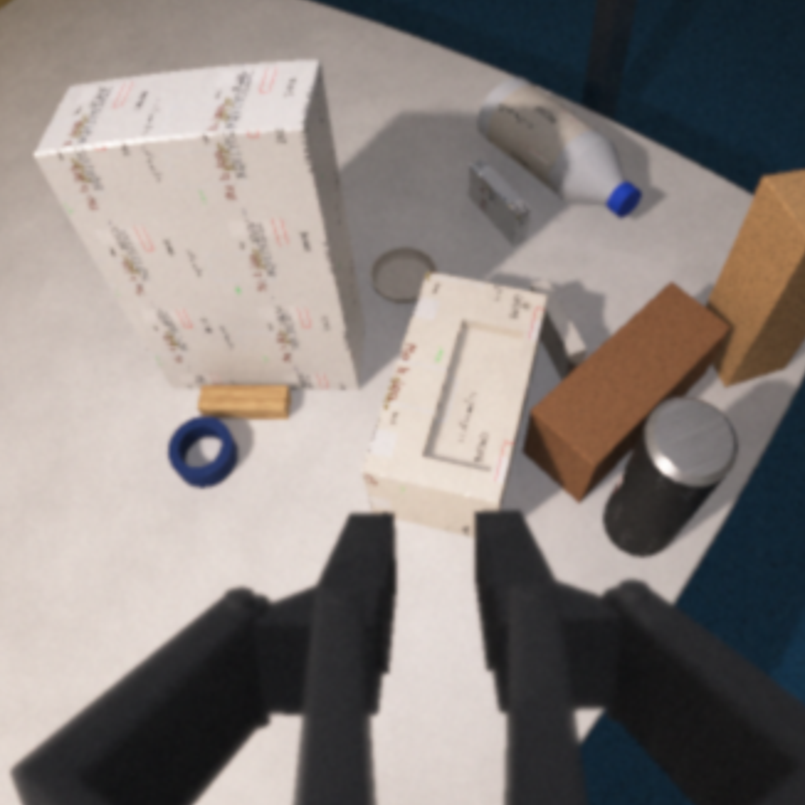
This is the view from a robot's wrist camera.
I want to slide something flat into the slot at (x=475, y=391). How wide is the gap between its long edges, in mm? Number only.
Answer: 42
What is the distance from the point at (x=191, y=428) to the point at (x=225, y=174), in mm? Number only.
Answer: 221
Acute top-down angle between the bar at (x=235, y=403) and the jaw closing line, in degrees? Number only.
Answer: 3
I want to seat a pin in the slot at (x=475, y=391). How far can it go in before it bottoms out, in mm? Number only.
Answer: 9
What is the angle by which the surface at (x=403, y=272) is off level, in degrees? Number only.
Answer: 1
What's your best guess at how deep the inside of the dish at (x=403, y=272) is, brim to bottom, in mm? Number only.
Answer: 10
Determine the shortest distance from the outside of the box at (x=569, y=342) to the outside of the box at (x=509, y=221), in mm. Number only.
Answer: 68
